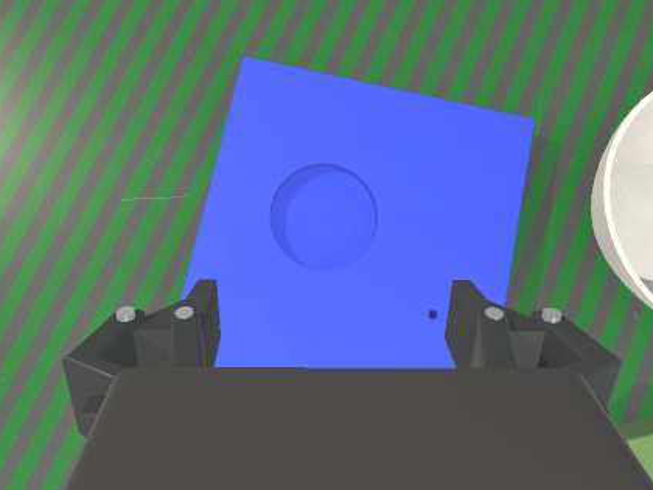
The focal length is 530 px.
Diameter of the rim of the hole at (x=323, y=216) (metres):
0.05
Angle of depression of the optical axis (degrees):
84
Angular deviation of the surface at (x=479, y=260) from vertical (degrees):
90
